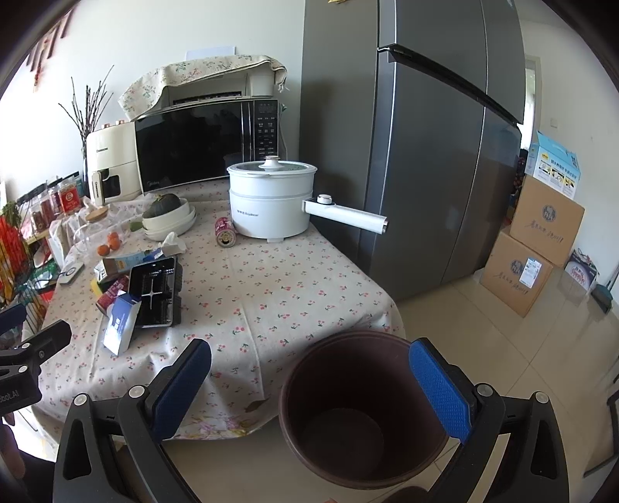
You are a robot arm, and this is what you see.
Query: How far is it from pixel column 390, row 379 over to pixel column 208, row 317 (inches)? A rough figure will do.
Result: Roughly 14 inches.
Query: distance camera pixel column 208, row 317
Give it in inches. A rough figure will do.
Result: Roughly 14 inches.
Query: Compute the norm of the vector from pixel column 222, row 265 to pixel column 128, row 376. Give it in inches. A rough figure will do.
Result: Roughly 12 inches.
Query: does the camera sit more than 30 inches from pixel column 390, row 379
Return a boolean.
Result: False
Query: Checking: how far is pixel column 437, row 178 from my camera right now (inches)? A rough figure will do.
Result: Roughly 22 inches.
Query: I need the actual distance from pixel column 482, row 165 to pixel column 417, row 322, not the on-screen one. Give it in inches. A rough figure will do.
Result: Roughly 24 inches.
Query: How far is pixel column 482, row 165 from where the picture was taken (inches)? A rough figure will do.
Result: Roughly 24 inches.
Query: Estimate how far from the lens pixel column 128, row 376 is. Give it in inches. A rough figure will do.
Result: Roughly 10 inches.
